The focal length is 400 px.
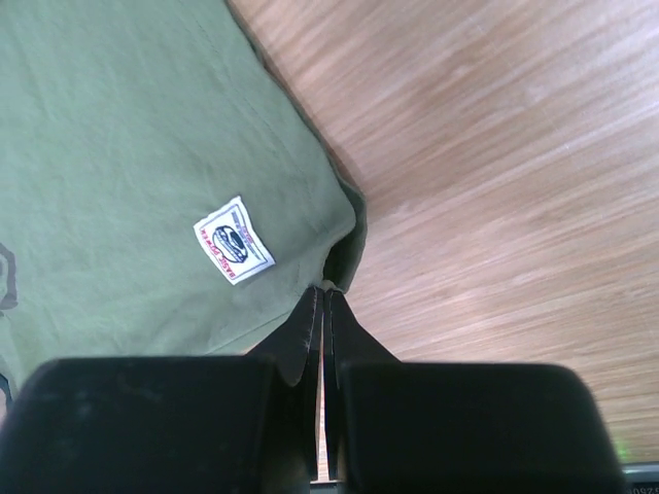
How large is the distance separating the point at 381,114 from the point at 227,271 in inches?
5.02

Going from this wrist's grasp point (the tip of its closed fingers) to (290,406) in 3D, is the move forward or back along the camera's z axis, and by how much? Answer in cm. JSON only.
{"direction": "back", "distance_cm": 10.1}

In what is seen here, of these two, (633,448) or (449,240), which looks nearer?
(449,240)

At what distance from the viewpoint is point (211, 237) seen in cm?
22.4

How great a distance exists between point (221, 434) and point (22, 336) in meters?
0.406

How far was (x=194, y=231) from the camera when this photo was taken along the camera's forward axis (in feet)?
0.744

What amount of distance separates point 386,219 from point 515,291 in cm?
6.6

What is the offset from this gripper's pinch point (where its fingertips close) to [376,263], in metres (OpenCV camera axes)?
(0.025, -0.009, 0.049)

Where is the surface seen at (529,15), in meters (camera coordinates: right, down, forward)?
(0.064, -0.075, 0.129)

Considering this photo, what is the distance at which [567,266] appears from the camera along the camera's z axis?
0.165 m

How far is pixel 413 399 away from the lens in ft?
0.106

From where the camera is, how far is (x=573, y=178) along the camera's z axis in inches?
5.84

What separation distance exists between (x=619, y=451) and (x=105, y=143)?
315mm

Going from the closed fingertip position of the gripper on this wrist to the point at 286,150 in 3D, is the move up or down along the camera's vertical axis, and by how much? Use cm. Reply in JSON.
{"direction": "up", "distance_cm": 6.1}

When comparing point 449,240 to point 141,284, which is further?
point 141,284

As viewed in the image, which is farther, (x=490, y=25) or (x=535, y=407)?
(x=490, y=25)

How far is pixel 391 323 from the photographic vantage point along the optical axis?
21.4 centimetres

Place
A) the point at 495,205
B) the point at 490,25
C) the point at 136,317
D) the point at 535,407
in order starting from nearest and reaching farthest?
the point at 535,407
the point at 490,25
the point at 495,205
the point at 136,317

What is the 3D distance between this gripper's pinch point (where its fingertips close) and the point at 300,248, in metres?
0.063

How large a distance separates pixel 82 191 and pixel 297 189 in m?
0.147

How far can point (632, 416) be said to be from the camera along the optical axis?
190 millimetres

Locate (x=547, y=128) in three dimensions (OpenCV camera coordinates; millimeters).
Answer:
(77, -42, 143)

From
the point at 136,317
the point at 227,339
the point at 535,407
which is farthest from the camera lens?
the point at 136,317

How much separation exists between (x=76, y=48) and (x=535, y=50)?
0.207 metres

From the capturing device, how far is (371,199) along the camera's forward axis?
0.182m

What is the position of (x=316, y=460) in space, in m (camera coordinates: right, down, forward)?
(-0.003, 0.040, 0.075)

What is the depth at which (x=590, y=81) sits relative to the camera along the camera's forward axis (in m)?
0.132
